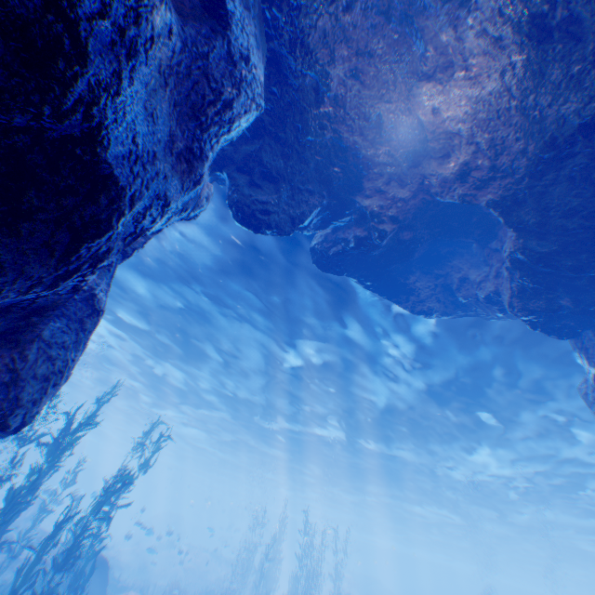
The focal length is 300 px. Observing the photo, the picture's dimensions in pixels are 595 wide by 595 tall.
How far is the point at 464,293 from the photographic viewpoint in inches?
334

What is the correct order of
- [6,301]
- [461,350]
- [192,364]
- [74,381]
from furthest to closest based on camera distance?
1. [74,381]
2. [192,364]
3. [461,350]
4. [6,301]

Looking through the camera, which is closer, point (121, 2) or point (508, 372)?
point (121, 2)

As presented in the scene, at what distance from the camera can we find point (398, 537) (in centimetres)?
5228

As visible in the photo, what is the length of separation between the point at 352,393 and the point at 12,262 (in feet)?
57.1

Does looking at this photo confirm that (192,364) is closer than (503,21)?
No

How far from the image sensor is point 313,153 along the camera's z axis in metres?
6.13

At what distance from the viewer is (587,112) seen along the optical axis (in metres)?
3.85

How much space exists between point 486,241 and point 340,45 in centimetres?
554

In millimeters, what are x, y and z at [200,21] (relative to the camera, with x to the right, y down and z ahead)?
(-1040, -2950, 3184)

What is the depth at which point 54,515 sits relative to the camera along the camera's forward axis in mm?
30844

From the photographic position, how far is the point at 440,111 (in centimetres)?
485

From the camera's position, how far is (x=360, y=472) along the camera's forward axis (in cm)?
2911

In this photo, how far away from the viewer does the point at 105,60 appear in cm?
189

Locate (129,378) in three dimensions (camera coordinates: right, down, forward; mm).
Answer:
(-14798, 7173, 26234)

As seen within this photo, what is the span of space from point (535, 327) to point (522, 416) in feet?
35.9

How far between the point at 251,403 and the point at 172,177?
21859 millimetres

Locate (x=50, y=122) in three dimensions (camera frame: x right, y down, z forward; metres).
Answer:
(-1.53, -1.09, 1.85)

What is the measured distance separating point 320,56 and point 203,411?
1128 inches

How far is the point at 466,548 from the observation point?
43.7 meters

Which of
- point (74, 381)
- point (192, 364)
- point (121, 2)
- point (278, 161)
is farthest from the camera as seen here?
point (74, 381)

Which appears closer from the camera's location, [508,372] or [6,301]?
[6,301]

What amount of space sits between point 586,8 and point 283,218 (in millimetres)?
5124
